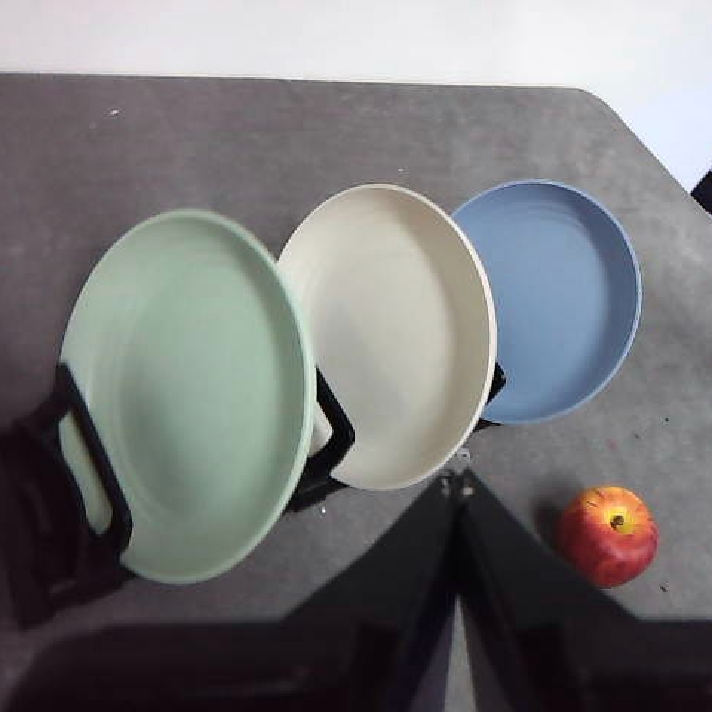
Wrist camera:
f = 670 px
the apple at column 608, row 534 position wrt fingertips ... 4.4 inches to the right / 8.8 inches down / 11.9 inches forward
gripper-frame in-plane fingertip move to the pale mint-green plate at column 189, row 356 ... 6.2 inches to the left / 2.7 inches down
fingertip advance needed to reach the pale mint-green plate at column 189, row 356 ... 10.3 inches
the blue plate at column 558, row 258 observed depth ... 21.7 inches
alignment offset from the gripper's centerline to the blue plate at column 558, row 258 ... 3.3 inches to the right / 1.8 inches down
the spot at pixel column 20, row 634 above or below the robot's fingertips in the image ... below
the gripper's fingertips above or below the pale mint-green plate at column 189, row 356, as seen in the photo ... below
